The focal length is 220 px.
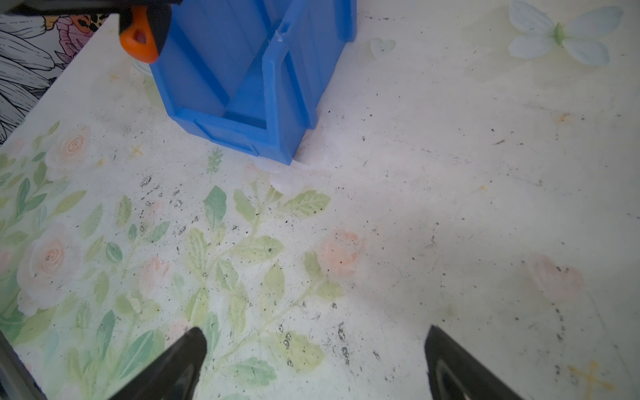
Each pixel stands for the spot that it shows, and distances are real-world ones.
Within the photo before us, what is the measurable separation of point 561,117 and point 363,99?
188 mm

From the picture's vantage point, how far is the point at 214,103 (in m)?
0.298

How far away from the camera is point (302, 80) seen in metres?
0.206

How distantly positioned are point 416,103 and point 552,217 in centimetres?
15.8

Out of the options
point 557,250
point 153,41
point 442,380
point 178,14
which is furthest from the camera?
point 178,14

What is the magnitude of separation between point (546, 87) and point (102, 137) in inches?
22.65

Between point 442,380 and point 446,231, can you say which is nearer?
point 442,380

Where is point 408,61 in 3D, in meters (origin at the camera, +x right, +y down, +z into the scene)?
(0.113, -0.164, 0.268)

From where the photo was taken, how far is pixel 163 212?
0.281 m

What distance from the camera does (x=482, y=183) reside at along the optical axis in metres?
0.211

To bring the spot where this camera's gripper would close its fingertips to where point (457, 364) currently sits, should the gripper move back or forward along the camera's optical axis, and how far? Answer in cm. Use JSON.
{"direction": "back", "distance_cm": 2.3}

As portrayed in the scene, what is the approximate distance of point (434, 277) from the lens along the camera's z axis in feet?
0.646

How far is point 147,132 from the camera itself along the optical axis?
12.96 inches

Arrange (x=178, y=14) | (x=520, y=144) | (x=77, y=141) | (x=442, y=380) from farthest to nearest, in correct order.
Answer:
(x=77, y=141)
(x=178, y=14)
(x=520, y=144)
(x=442, y=380)

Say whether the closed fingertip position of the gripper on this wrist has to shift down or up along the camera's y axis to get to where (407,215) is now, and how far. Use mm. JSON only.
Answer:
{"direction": "up", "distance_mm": 44}

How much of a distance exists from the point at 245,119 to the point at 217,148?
5.2 centimetres

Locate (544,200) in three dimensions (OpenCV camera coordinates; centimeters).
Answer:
(20.1, -0.6, 19.6)

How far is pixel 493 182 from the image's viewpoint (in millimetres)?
209

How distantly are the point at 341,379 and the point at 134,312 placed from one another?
235mm

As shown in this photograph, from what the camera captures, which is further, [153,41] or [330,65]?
[330,65]

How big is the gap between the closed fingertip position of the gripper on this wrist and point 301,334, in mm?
128

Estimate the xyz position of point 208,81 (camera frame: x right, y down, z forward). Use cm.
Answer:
(-13.5, -15.1, 28.5)

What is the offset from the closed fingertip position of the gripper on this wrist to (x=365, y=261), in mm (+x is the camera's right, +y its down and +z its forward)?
(49, -2, 119)

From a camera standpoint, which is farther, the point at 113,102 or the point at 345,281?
the point at 113,102

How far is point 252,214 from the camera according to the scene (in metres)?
0.253

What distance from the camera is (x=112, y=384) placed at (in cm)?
23.3

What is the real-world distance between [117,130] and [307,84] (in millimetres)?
326
